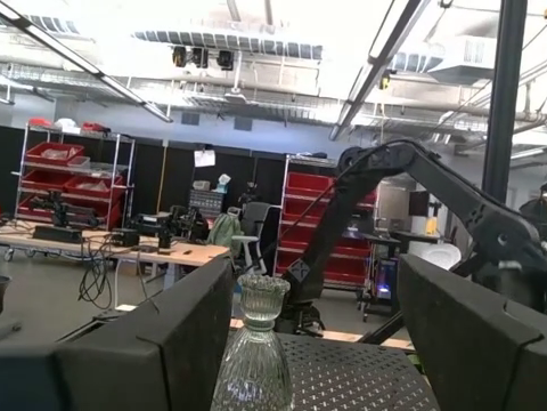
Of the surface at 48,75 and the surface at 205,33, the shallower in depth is the surface at 205,33.
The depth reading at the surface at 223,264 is 0.1 meters.
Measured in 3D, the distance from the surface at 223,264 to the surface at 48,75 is 6.0 meters.
